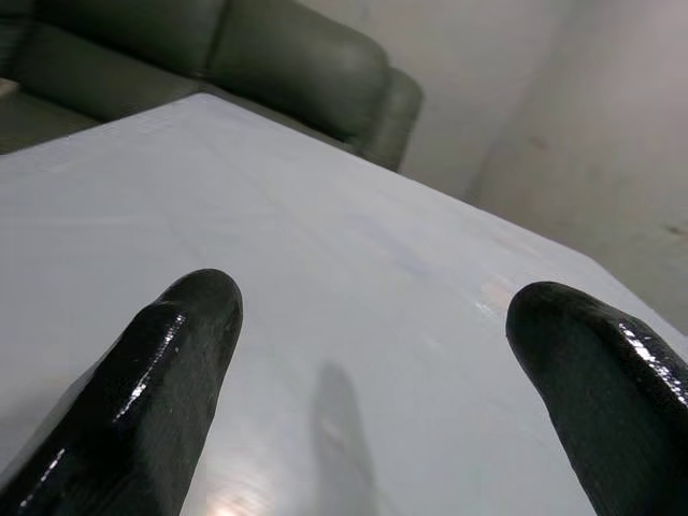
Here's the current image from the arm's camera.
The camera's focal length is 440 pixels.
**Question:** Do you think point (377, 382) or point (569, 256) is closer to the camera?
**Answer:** point (377, 382)

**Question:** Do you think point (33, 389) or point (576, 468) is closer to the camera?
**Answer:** point (576, 468)

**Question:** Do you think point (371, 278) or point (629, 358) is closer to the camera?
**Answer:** point (629, 358)

